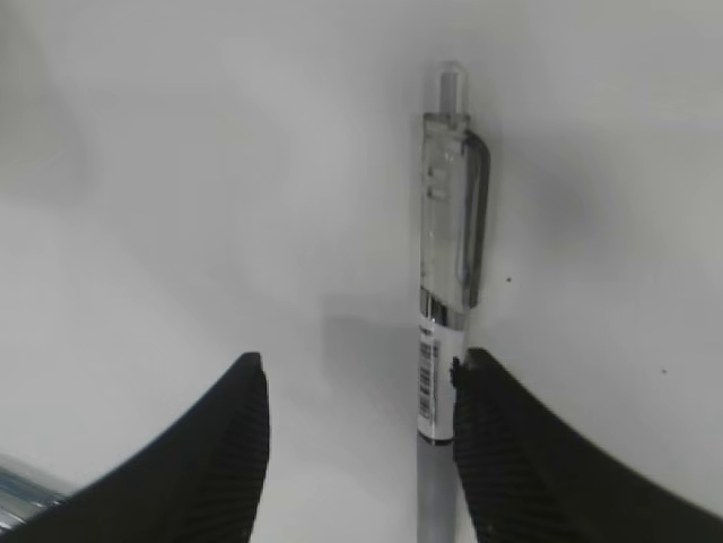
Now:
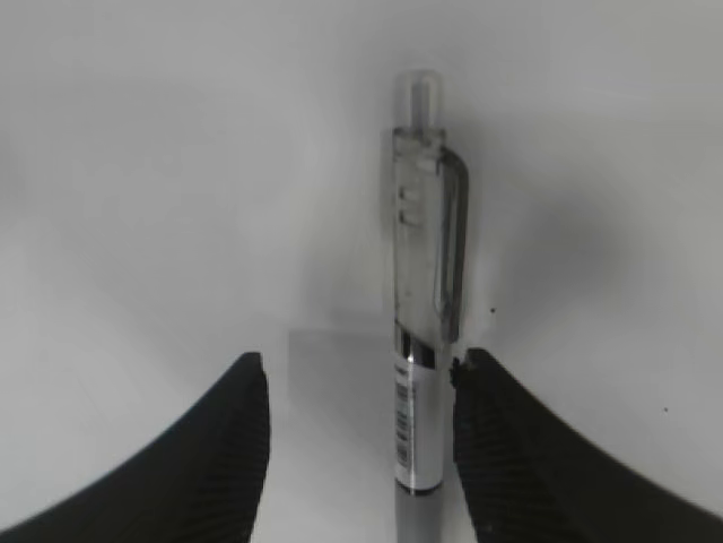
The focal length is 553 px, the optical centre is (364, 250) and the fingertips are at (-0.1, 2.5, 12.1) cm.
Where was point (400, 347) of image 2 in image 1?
[424, 309]
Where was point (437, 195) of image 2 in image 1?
[462, 173]
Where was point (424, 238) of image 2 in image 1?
[449, 211]
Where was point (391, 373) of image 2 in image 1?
[416, 334]
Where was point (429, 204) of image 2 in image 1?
[454, 181]
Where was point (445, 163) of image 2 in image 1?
[469, 145]
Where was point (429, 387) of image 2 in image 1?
[450, 345]
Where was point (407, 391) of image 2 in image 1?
[430, 349]
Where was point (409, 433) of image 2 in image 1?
[431, 388]
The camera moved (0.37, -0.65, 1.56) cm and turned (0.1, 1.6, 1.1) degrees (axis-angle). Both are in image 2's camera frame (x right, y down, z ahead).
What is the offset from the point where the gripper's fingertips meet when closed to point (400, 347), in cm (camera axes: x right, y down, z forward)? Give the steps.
In image 1: (424, 309)
Lens distortion: small
With the camera's turn undone = (424, 309) rotated by (-0.1, -1.6, -1.1) degrees = (410, 309)
Shift in y = 309 - 347 = -38 px
Pixels from centre = 309 - 250 = 59 px
Depth = (focal length · move down - pixels from centre · move ahead) / shift = (553 · (-0.65) - 59 · 1.56) / (-38) = (-359.45 - 92.04) / (-38) = -451.49 / (-38) = 11.9 cm
Right of the camera = (x - centre x) · depth / focal length = (400 - 364) · 11.9 / 553 = 0.8 cm
Down from the camera = (y - centre y) · depth / focal length = (347 - 250) · 11.9 / 553 = 2.1 cm
Offset = (right, down, depth) - fingertips = (0.8, 2.1, 11.9) - (-0.1, 2.5, 12.1) = (0.9, -0.4, -0.2) cm
Between the fingers? yes
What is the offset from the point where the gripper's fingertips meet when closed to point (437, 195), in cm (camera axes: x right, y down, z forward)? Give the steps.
In image 1: (462, 173)
Lens distortion: small
With the camera's turn undone = (462, 173) rotated by (-0.1, -1.6, -1.1) degrees = (445, 173)
Shift in y = 173 - 195 = -22 px
Pixels from centre = 173 - 250 = -77 px
Depth = (focal length · move down - pixels from centre · move ahead) / shift = (553 · (-0.65) - (-77) · 1.56) / (-22) = (-359.45 - (-120.12)) / (-22) = -239.33 / (-22) = 10.9 cm
Right of the camera = (x - centre x) · depth / focal length = (437 - 364) · 10.9 / 553 = 1.4 cm
Down from the camera = (y - centre y) · depth / focal length = (195 - 250) · 10.9 / 553 = -1.1 cm
Offset = (right, down, depth) - fingertips = (1.4, -1.1, 10.9) - (-0.1, 2.5, 12.1) = (1.5, -3.6, -1.2) cm
Between the fingers? no
